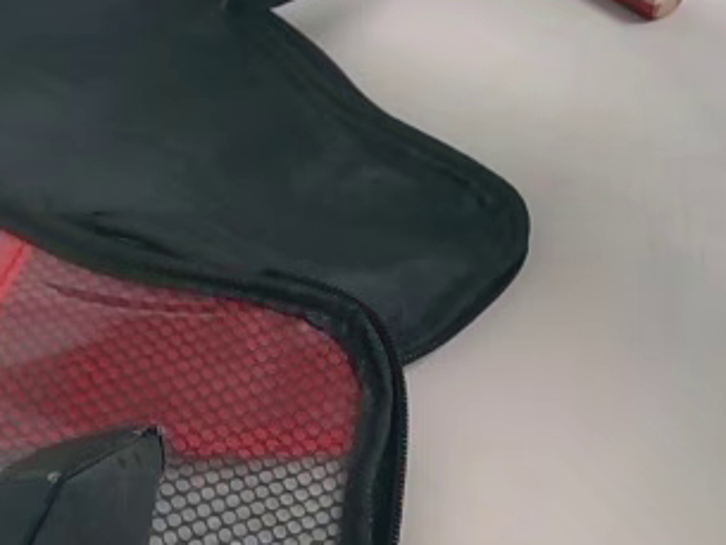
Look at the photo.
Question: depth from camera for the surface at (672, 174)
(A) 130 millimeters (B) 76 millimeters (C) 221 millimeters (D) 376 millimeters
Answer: D

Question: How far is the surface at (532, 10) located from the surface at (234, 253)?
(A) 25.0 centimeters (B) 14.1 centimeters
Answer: A

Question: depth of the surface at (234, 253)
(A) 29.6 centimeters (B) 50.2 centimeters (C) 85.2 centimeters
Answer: A

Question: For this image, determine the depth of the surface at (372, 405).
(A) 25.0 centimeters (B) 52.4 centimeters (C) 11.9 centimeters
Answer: A

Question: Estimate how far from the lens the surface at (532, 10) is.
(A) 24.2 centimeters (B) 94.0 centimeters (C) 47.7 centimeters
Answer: C

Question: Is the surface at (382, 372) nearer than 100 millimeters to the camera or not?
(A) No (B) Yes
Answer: A

